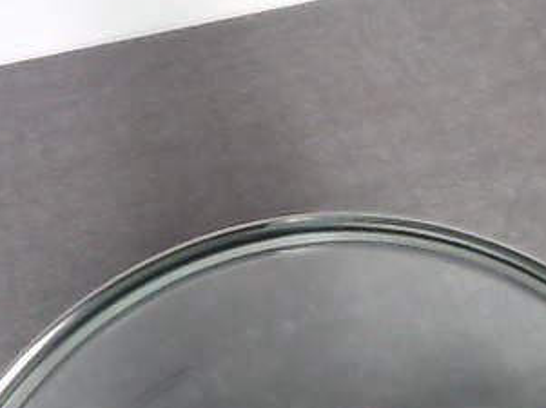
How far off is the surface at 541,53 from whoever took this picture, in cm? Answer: 51.7 centimetres
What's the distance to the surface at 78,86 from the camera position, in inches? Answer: 20.1 inches
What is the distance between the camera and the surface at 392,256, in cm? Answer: 18.2 centimetres
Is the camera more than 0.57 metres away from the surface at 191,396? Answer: no
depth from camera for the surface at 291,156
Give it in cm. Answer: 48.0 centimetres
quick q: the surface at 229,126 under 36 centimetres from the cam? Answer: no
